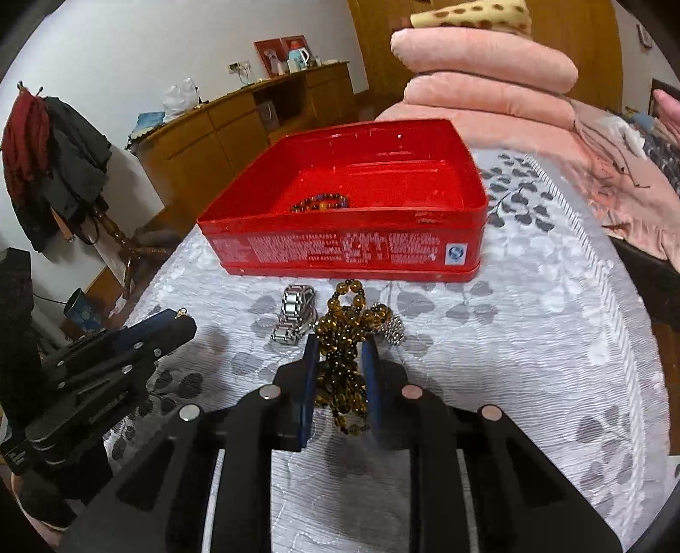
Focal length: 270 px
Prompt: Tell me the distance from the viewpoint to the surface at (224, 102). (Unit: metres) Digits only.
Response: 1.294

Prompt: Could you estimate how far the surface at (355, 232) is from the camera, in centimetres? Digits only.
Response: 18.1

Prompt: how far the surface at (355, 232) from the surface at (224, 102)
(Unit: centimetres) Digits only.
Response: 171.8

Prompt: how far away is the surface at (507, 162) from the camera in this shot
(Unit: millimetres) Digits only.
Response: 308

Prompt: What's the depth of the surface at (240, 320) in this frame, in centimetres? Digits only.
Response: 21.4

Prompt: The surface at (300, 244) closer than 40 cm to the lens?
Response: yes

